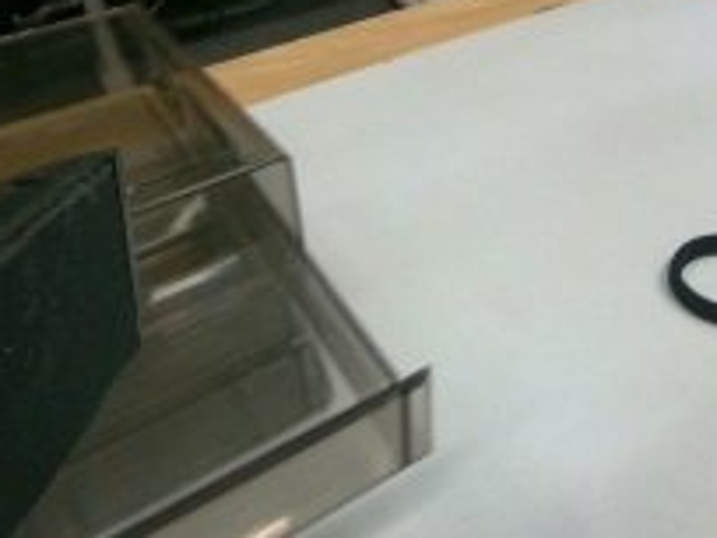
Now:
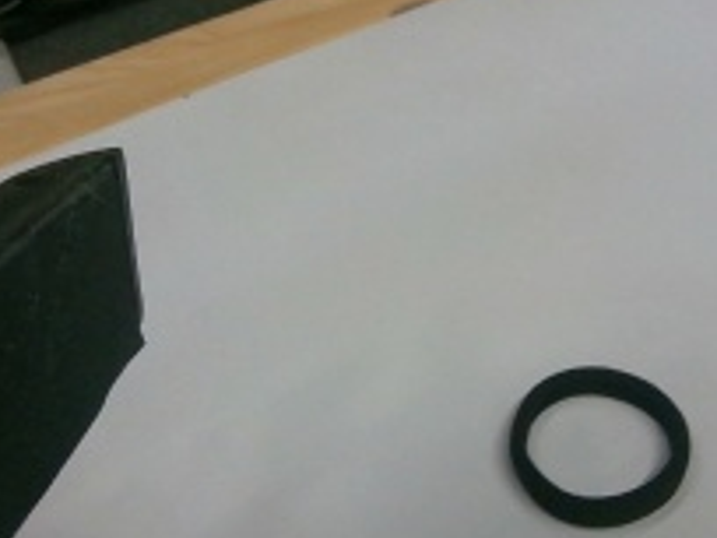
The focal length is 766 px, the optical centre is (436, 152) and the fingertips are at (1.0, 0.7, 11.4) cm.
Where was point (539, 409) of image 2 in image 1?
[686, 256]
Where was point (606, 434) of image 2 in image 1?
out of view
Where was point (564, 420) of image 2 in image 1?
[704, 265]
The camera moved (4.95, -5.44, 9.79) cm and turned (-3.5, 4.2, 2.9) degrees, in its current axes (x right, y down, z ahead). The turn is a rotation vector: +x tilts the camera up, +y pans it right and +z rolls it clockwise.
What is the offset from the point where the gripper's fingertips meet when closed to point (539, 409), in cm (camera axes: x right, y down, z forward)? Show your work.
Same point in image 1: (686, 256)
Lens distortion: small
Corrected for the turn = (686, 256) rotated by (3.5, -4.2, -2.9) degrees = (628, 196)
Shift in y = 196 − 409 = -213 px
Pixels from centre = 196 − 152 = 44 px
Depth = (focal length × move down − pixels from centre × move ahead) ÷ shift = (766 × (-5.44) − 44 × 9.79) ÷ (-213) = (-4167.04 − 430.76) ÷ (-213) = -4597.8 ÷ (-213) = 21.6 cm
Right of the camera = (x − centre x) × depth ÷ focal length = (539 − 436) × 21.6 ÷ 766 = 2.9 cm
Down from the camera = (y − centre y) × depth ÷ focal length = (409 − 152) × 21.6 ÷ 766 = 7.2 cm
From the fingertips = (right, down, depth) − fingertips = (2.9, 7.2, 21.6) − (1.0, 0.7, 11.4) = (1.9, 6.5, 10.2) cm
Between the fingers? no
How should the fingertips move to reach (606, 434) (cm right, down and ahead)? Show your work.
Same point in image 1: out of view, so can't triangulate
Depth by eye ≈ 21.5 cm
Right of the camera = (x − centre x) × depth ÷ focal length = (606 − 436) × 21.5 ÷ 766 = 4.8 cm
Down from the camera = (y − centre y) × depth ÷ focal length = (434 − 152) × 21.5 ÷ 766 = 7.9 cm
From the fingertips = (right, down, depth) − fingertips = (4.8, 7.9, 21.5) − (1.0, 0.7, 11.4) = (3.8, 7.2, 10.1) cm
Between the fingers? no
